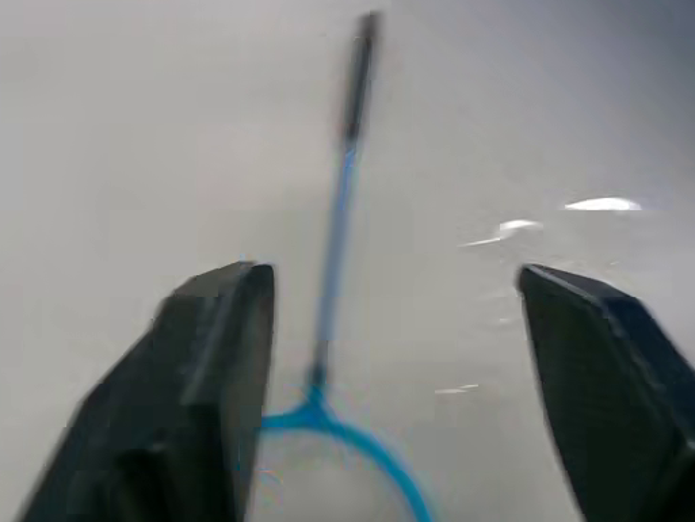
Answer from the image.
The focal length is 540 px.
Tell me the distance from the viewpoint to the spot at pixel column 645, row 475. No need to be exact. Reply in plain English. 58 mm.
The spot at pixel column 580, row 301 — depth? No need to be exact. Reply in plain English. Approximately 73 mm.
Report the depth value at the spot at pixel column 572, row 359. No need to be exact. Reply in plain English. 75 mm or so.
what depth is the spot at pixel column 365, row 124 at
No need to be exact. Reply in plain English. It's 162 mm away.
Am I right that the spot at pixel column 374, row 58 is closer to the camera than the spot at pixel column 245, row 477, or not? No
